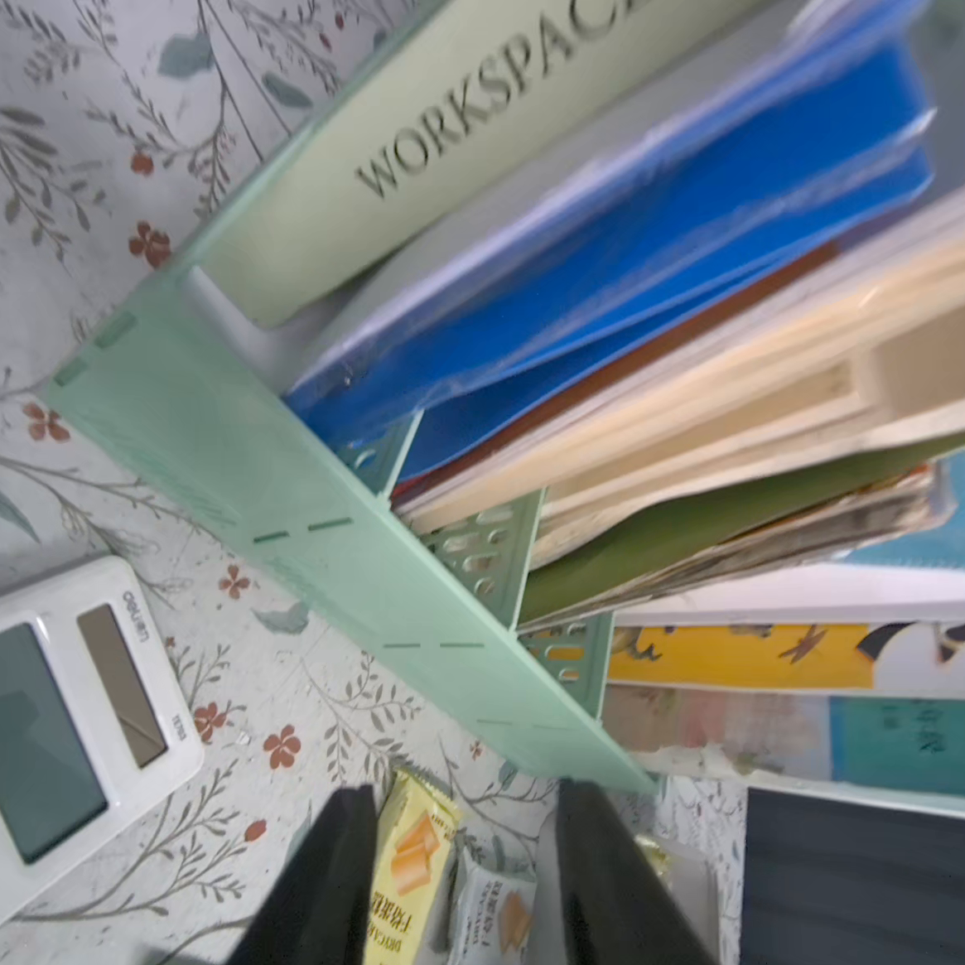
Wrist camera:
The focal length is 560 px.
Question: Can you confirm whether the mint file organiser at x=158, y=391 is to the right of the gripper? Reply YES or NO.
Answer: NO

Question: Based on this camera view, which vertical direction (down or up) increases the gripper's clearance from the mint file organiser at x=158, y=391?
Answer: down

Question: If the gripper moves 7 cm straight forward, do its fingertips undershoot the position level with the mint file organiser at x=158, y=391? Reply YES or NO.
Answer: YES

